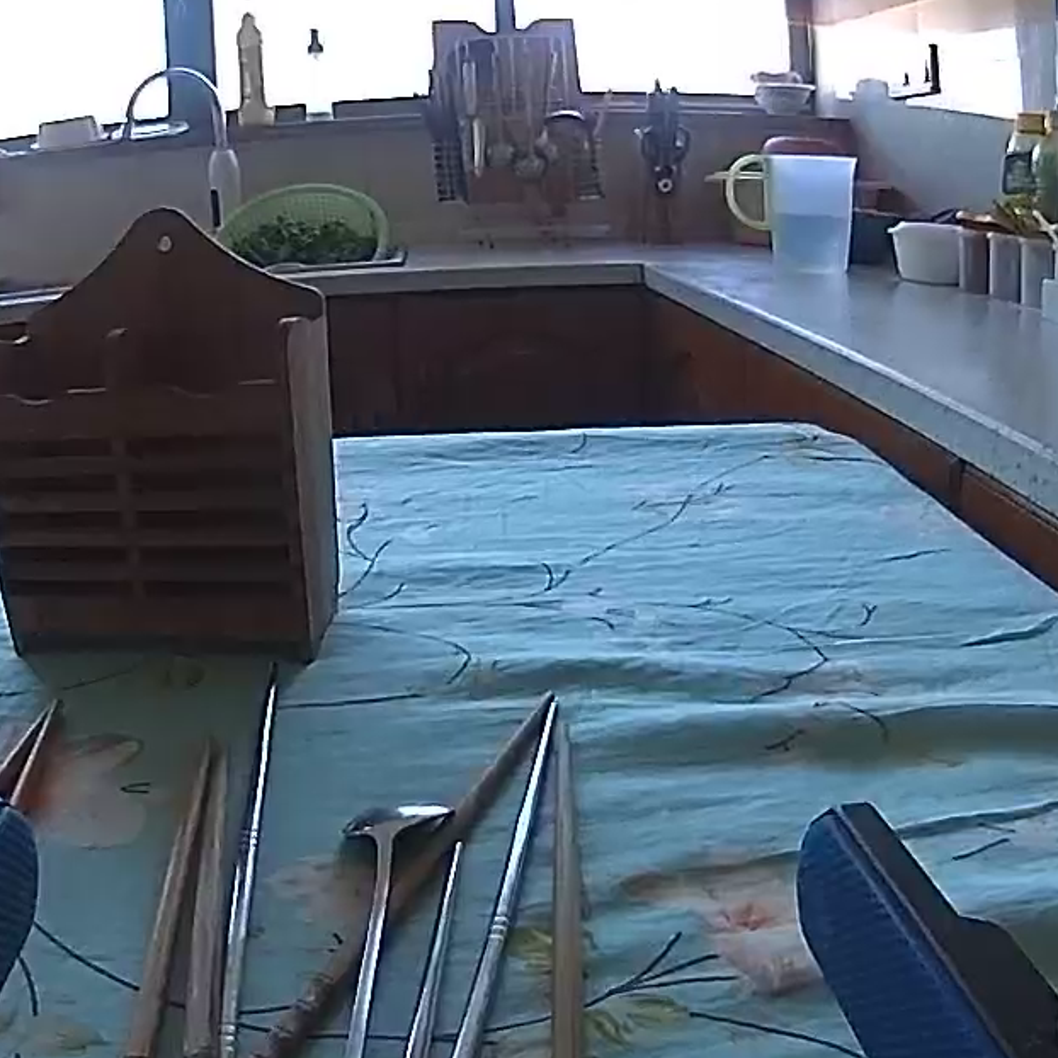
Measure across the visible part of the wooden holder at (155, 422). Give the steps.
Physical size ≈ 19.2 cm
Edges: (137, 219), (159, 646)
Size in pixels = √((159 − 137)² + (646 − 219)²) = 428 px
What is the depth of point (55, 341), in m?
0.463
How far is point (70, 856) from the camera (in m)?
0.305
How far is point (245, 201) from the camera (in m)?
1.922
